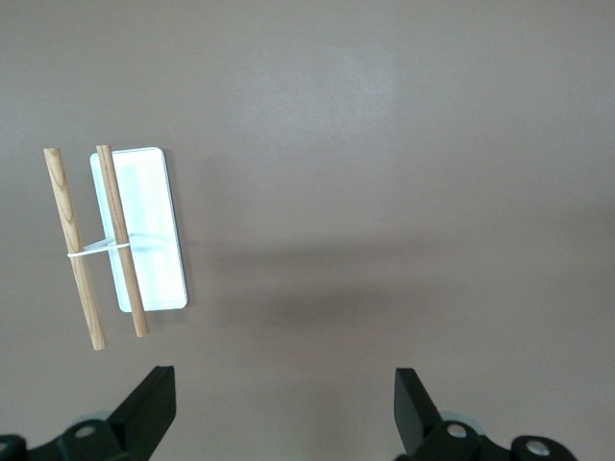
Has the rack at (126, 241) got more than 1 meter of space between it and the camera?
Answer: no
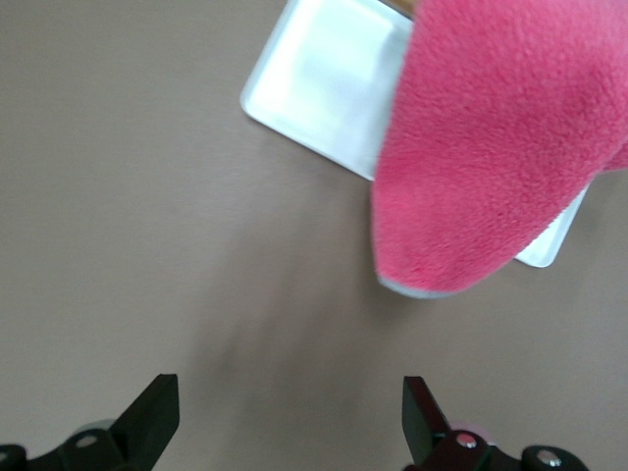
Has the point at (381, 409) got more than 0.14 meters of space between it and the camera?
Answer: yes
